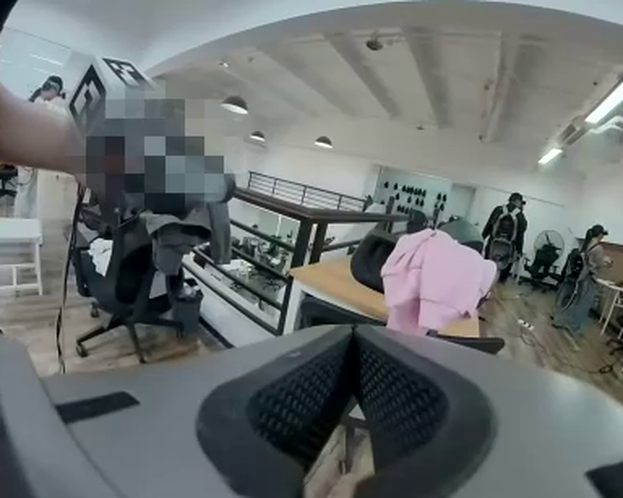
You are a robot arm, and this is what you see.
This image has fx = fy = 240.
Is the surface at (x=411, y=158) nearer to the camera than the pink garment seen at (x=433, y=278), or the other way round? the pink garment seen at (x=433, y=278)
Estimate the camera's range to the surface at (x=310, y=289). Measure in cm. 106.5 centimeters
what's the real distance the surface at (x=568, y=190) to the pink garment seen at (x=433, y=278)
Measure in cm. 591.5 centimeters
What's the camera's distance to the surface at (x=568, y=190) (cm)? 327.7 centimeters
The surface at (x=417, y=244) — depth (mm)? 406 millimeters
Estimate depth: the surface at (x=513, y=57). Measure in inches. 69.6 inches
